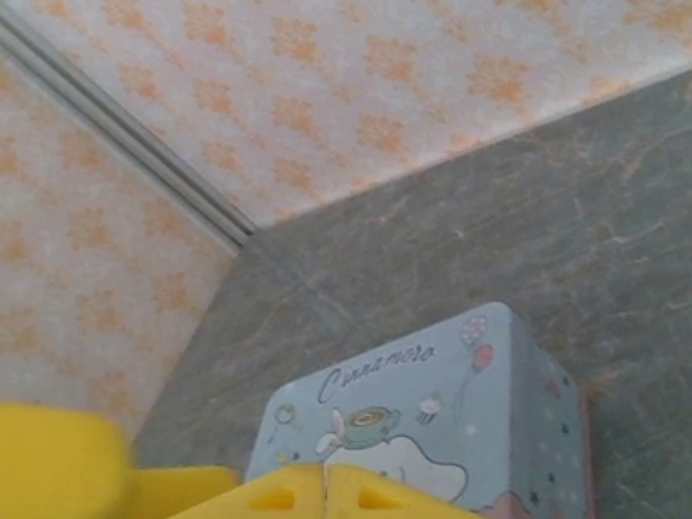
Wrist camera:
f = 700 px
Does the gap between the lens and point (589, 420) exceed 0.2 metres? Yes.
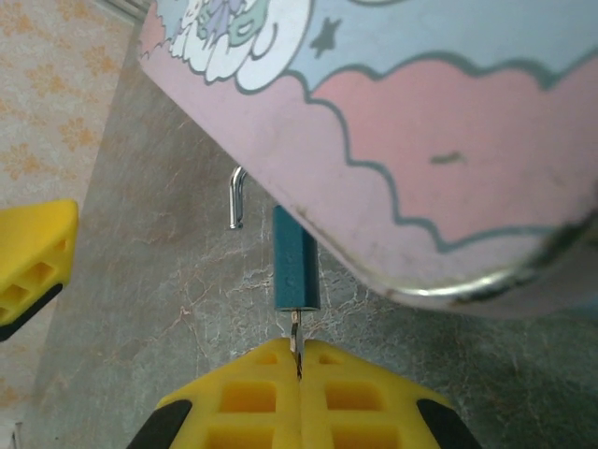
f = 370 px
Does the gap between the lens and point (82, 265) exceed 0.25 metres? Yes.
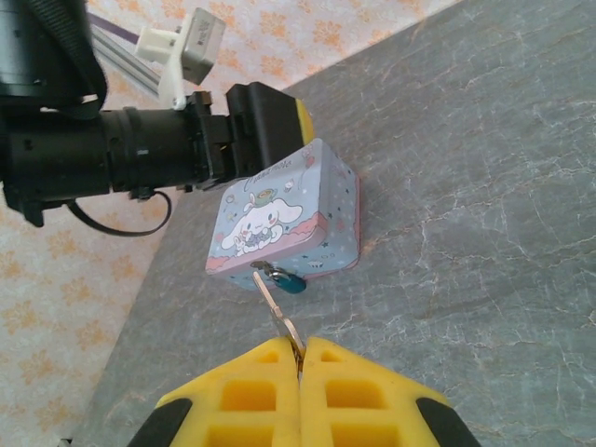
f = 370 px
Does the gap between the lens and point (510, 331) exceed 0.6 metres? No.
